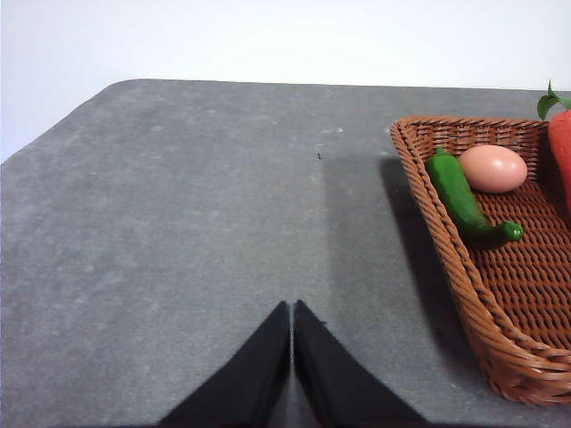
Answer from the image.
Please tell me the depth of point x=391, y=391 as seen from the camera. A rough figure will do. About 76 mm
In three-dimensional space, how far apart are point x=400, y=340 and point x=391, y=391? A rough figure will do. About 196 mm
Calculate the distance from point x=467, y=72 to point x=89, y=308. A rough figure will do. About 723 mm
